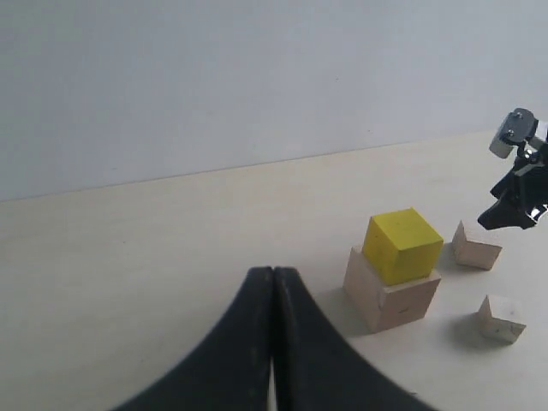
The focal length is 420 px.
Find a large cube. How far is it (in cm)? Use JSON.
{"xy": [387, 307], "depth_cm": 50.4}
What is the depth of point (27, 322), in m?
0.519
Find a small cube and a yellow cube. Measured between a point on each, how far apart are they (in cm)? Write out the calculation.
Small cube: pixel (501, 317), depth ≈ 51.8 cm
Yellow cube: pixel (402, 244), depth ≈ 46.3 cm
Offset across the image ≈ 16.6 cm
Depth offset = 51.8 - 46.3 = 5.5 cm
Distance = √(offset across the image² + depth offset²) = √(16.6² + 5.5²) = 17.5 cm
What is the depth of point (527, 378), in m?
0.495
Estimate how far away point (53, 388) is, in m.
0.456
